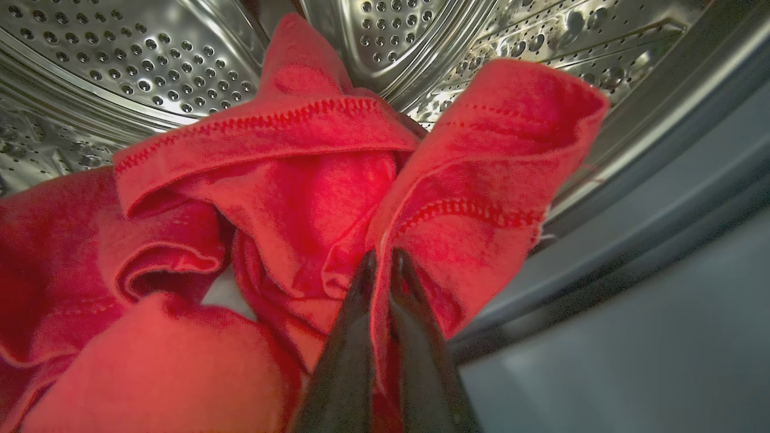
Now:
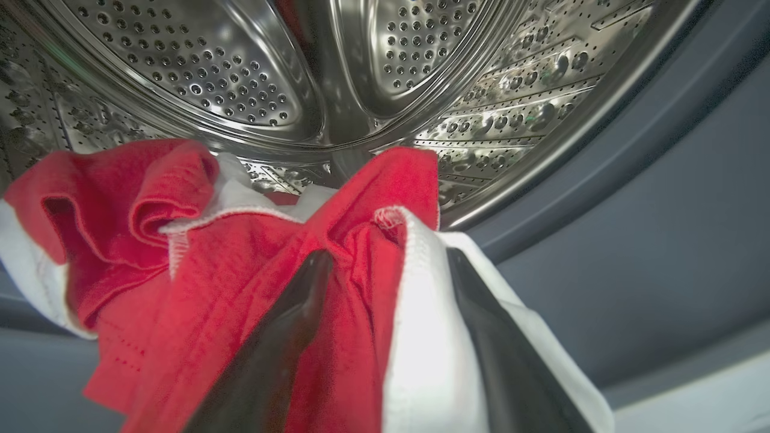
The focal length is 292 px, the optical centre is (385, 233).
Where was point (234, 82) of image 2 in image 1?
[188, 72]
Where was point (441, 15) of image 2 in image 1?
out of view
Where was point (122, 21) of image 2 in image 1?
[40, 13]
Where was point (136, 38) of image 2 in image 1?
[61, 32]
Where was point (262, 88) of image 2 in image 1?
[221, 77]
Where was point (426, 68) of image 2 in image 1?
[409, 37]
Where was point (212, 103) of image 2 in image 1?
[165, 100]
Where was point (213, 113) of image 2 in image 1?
[168, 111]
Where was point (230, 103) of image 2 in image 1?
[187, 97]
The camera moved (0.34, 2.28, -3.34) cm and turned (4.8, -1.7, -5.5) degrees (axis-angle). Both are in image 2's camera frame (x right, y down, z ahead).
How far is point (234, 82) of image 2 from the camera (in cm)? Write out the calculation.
Match in image 1: (188, 72)
Lens distortion: too large to triangulate
Depth ≈ 32.6 cm
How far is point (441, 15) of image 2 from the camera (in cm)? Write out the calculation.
Match in image 1: out of view, so can't triangulate
Depth ≈ 30.4 cm
